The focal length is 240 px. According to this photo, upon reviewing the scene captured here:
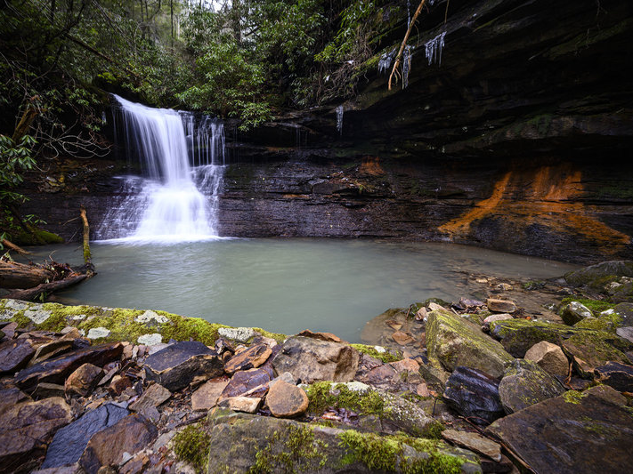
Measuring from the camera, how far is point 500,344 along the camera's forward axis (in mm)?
2235

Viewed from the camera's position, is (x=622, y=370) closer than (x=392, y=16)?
Yes

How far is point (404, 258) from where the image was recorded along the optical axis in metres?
6.93

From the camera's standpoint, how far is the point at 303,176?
37.7 ft

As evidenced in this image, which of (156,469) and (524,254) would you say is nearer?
(156,469)

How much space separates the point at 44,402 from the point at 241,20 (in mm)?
17902

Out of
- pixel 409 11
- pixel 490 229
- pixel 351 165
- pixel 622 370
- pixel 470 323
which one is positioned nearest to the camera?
pixel 622 370

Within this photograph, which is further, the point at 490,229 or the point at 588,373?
the point at 490,229

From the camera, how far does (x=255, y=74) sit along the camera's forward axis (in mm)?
11290

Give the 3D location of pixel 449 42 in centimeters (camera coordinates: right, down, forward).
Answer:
(374, -551, 686)

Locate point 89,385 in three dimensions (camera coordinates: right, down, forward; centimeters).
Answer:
(-133, 87, 145)

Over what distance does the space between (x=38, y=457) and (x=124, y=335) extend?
0.98m

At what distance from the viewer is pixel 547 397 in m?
1.35

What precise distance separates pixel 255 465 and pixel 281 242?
833cm

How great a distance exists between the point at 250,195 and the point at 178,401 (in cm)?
1042

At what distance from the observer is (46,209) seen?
886cm

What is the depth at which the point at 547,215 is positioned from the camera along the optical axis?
25.4ft

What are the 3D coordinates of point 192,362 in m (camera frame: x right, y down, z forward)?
(-0.78, 0.79, 1.54)

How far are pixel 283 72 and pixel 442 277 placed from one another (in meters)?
13.3

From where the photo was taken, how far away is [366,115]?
33.5 feet

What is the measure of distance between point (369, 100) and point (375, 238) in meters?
5.37

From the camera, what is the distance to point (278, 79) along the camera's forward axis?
524 inches

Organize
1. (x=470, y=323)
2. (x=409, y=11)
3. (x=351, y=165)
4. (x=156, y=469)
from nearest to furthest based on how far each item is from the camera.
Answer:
(x=156, y=469)
(x=470, y=323)
(x=409, y=11)
(x=351, y=165)
